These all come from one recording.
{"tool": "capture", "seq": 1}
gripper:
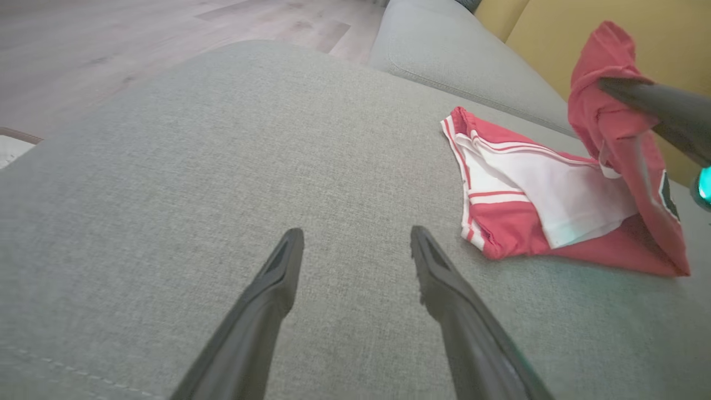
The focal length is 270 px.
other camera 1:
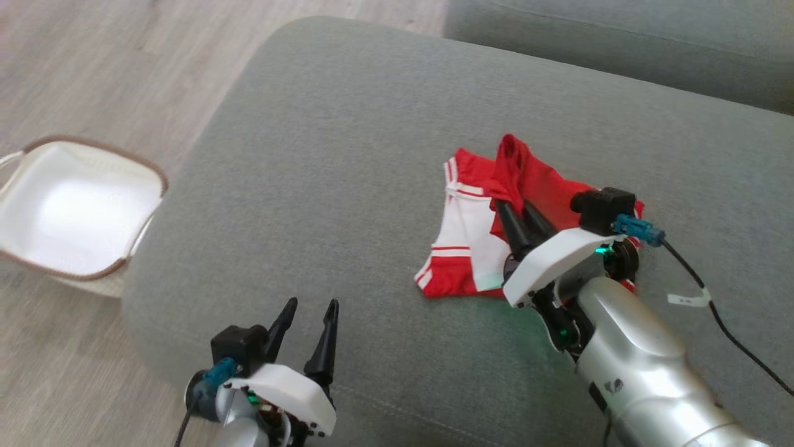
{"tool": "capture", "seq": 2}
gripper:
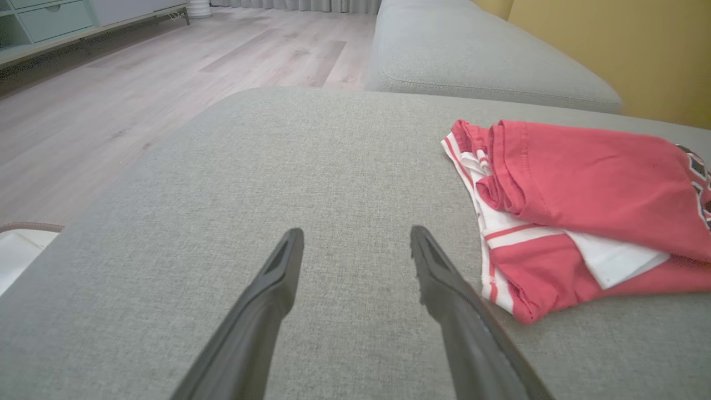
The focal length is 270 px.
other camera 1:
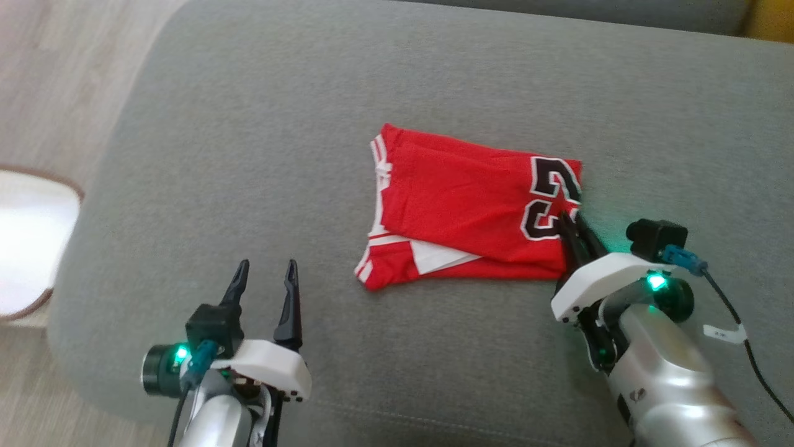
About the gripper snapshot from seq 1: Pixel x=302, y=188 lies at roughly 196 millimetres from the camera.
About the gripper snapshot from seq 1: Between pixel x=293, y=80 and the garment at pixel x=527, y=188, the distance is 265 millimetres.
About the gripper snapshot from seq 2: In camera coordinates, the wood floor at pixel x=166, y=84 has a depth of 1338 millimetres.
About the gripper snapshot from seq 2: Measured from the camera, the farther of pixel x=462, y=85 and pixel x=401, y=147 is pixel x=462, y=85.
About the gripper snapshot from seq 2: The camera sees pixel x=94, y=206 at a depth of 222 millimetres.
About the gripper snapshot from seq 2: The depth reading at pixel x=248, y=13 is 2838 millimetres.
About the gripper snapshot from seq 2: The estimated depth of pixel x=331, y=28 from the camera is 2437 millimetres.
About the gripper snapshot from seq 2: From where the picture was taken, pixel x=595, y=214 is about 164 millimetres away.
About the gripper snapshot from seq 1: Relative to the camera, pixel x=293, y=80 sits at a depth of 309 millimetres.
